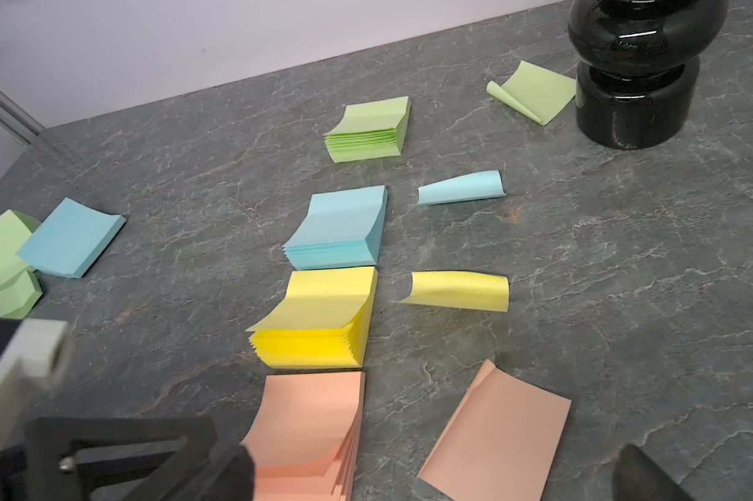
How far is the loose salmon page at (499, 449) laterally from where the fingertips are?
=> Right: 4.1 cm
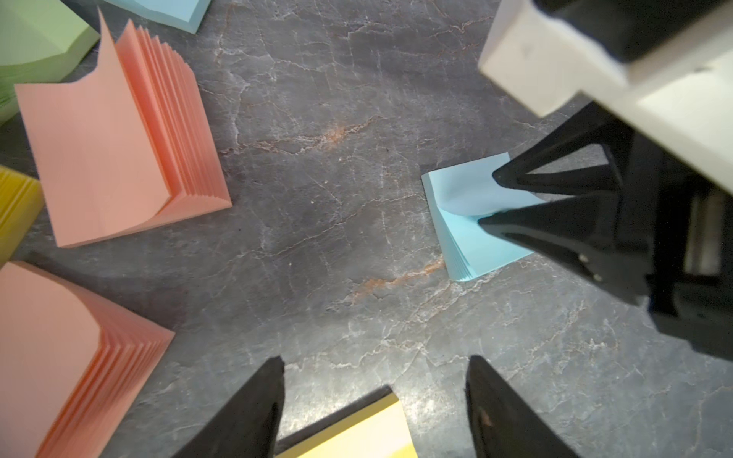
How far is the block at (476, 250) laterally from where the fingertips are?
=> Right: 7.2 cm
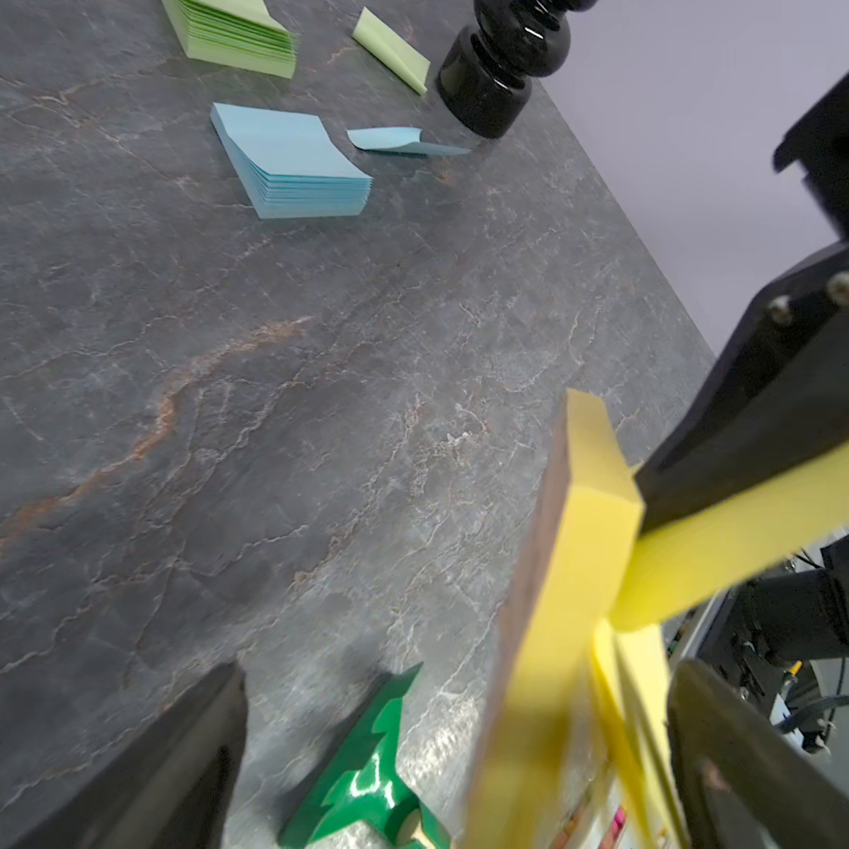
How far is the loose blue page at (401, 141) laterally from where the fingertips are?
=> Left: 3.8 cm
